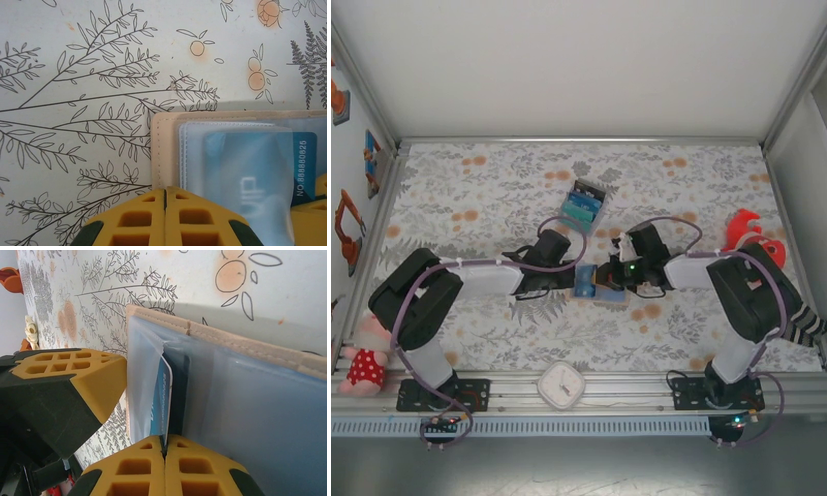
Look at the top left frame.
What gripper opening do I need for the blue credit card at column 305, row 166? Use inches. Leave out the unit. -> 0.4
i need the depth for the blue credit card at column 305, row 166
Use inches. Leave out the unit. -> 3.8
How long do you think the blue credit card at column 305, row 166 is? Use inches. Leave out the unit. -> 1.4
